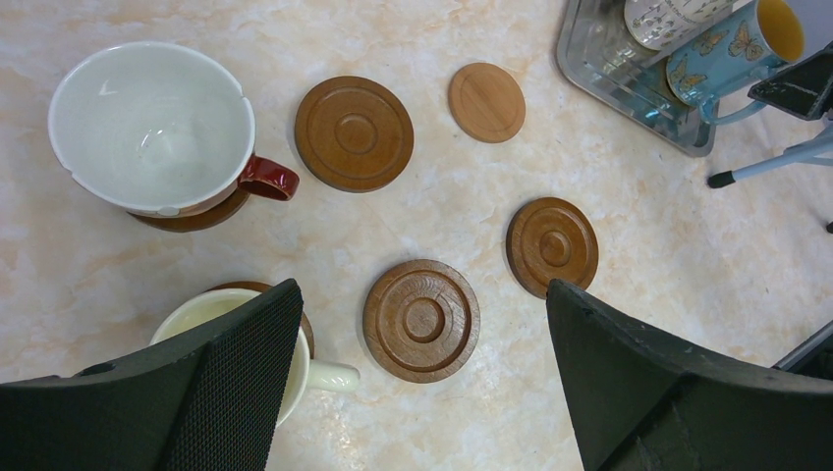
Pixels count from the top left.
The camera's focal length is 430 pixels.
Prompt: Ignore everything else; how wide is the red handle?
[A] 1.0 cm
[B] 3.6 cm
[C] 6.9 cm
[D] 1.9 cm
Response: B

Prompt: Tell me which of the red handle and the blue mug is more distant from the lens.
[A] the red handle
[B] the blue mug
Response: B

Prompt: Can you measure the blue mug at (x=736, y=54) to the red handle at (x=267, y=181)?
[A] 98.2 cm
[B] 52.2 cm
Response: B

